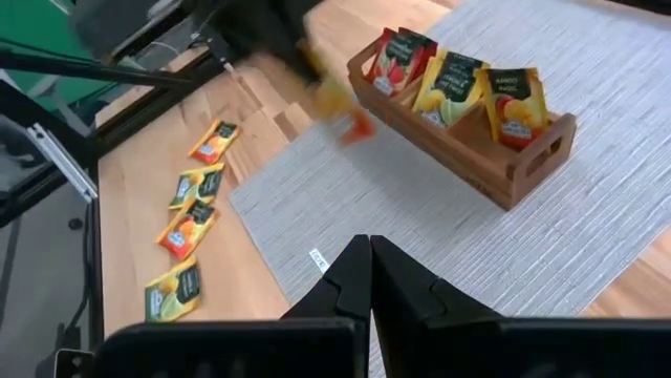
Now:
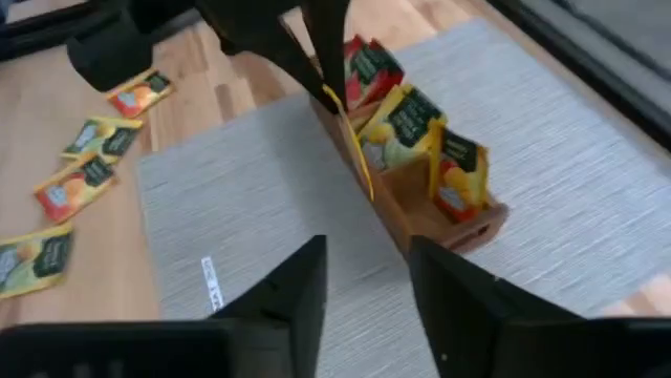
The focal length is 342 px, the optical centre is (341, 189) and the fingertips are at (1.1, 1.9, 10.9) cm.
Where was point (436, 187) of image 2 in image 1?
[499, 127]
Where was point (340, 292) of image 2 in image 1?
[441, 242]
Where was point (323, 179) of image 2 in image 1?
[392, 158]
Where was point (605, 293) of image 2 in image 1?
out of view
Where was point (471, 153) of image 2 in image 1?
[522, 81]
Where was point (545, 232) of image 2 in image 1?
[620, 136]
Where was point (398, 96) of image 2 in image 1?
[437, 63]
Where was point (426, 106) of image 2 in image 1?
[466, 61]
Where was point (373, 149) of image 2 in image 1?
[430, 116]
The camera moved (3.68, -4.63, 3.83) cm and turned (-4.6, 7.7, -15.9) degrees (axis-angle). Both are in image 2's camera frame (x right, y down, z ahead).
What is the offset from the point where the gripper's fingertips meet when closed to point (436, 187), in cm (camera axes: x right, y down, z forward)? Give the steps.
Match in image 1: (499, 127)
Lens distortion: small
With the camera's turn undone = (499, 127) rotated by (4.6, -7.7, 15.9) degrees = (462, 141)
Shift in y = 141 − 187 = -46 px
Pixels from centre = 141 − 189 = -48 px
Depth = (focal length × move down − pixels from centre × move ahead) / shift = (342 × (-4.63) − (-48) × 3.83) / (-46) = (-1583.46 − (-183.84)) / (-46) = -1399.62 / (-46) = 30.4 cm
Right of the camera = (x − centre x) × depth / focal length = (436 − 341) × 30.4 / 342 = 8.4 cm
Down from the camera = (y − centre y) × depth / focal length = (187 − 189) × 30.4 / 342 = -0.2 cm
Offset = (right, down, depth) − fingertips = (8.4, -0.2, 30.4) − (1.1, 1.9, 10.9) = (7.3, -2.1, 19.5) cm
Is that point where the fingertips would close? no
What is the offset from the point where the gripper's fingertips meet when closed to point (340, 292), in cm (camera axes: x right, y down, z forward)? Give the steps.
Match in image 1: (441, 242)
Lens distortion: small
With the camera's turn undone = (441, 242) rotated by (4.6, -7.7, 15.9) degrees = (379, 232)
Shift in y = 232 − 292 = -60 px
Pixels from centre = 232 − 189 = 43 px
Depth = (focal length × move down − pixels from centre × move ahead) / shift = (342 × (-4.63) − 43 × 3.83) / (-60) = (-1583.46 − 164.69) / (-60) = -1748.15 / (-60) = 29.1 cm
Right of the camera = (x − centre x) × depth / focal length = (340 − 341) × 29.1 / 342 = -0.1 cm
Down from the camera = (y − centre y) × depth / focal length = (292 − 189) × 29.1 / 342 = 8.8 cm
Offset = (right, down, depth) − fingertips = (-0.1, 8.8, 29.1) − (1.1, 1.9, 10.9) = (-1.2, 6.9, 18.2) cm
Is that point where the fingertips would close? no
